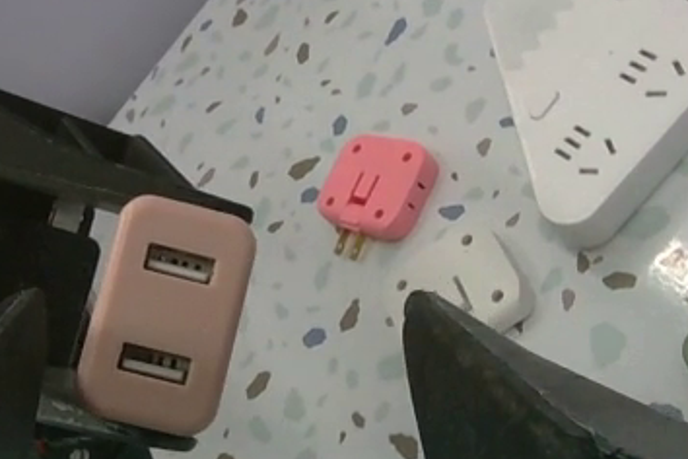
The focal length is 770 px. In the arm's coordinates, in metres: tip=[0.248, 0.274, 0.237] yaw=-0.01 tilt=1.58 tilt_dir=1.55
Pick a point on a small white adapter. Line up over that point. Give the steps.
Small white adapter: at (473, 273)
Spot straight below the gripper: (223, 307)
Offset right in the image ≈ -0.031 m, after correcting for the viewing angle (in raw pixels, the point is right of the landing spot)
Offset up in the image ≈ 0.130 m
Image right, in the arm's axes = (cos(yaw), sin(yaw)) = (cos(-0.01), sin(-0.01)) = (1.000, -0.010)
Image up, in the arm's axes = (-sin(yaw), cos(yaw)) = (0.010, 1.000)
Move = offset right · image right + offset up · image up = -0.031 · (1.000, -0.010) + 0.130 · (0.010, 1.000) = (-0.030, 0.130) m
Goal = tip + move = (0.248, 0.274) + (-0.030, 0.130) = (0.218, 0.404) m
Distance to move = √((-0.030)² + 0.130²) = 0.133 m
Lined up before moving (within 0.02 m)? 0.133 ≥ 0.02, so no
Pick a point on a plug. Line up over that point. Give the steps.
Plug: at (168, 314)
Spot straight below the gripper: (223, 307)
Offset right in the image ≈ 0.002 m
Offset up in the image ≈ -0.010 m
Image right, in the arm's axes = (cos(yaw), sin(yaw)) = (cos(-0.01), sin(-0.01)) = (1.000, -0.010)
Image up, in the arm's axes = (-sin(yaw), cos(yaw)) = (0.010, 1.000)
Move = offset right · image right + offset up · image up = 0.002 · (1.000, -0.010) + (-0.010) · (0.010, 1.000) = (0.002, -0.010) m
Goal = tip + move = (0.248, 0.274) + (0.002, -0.010) = (0.250, 0.264) m
Distance to move = √(0.002² + (-0.010)²) = 0.010 m
Lined up before moving (within 0.02 m)? 0.010 < 0.02, so yes
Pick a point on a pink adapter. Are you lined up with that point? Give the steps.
Pink adapter: at (376, 177)
Spot straight below the gripper: (223, 307)
Offset right in the image ≈ -0.071 m, after correcting for the viewing angle (in raw pixels, the point is right of the landing spot)
Offset up in the image ≈ 0.214 m
Image right, in the arm's axes = (cos(yaw), sin(yaw)) = (cos(-0.01), sin(-0.01)) = (1.000, -0.010)
Image up, in the arm's axes = (-sin(yaw), cos(yaw)) = (0.010, 1.000)
Move = offset right · image right + offset up · image up = -0.071 · (1.000, -0.010) + 0.214 · (0.010, 1.000) = (-0.069, 0.215) m
Goal = tip + move = (0.248, 0.274) + (-0.069, 0.215) = (0.179, 0.489) m
Distance to move = √((-0.069)² + 0.215²) = 0.226 m
Lined up (within 0.02 m)? 0.226 ≥ 0.02, so no
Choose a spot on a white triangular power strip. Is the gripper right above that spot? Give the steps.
White triangular power strip: at (644, 69)
Spot straight below the gripper: (223, 307)
Offset right in the image ≈ 0.073 m
Offset up in the image ≈ 0.175 m
Image right, in the arm's axes = (cos(yaw), sin(yaw)) = (cos(-0.01), sin(-0.01)) = (1.000, -0.010)
Image up, in the arm's axes = (-sin(yaw), cos(yaw)) = (0.010, 1.000)
Move = offset right · image right + offset up · image up = 0.073 · (1.000, -0.010) + 0.175 · (0.010, 1.000) = (0.075, 0.174) m
Goal = tip + move = (0.248, 0.274) + (0.075, 0.174) = (0.323, 0.448) m
Distance to move = √(0.075² + 0.174²) = 0.189 m
Lined up (within 0.02 m)? 0.189 ≥ 0.02, so no
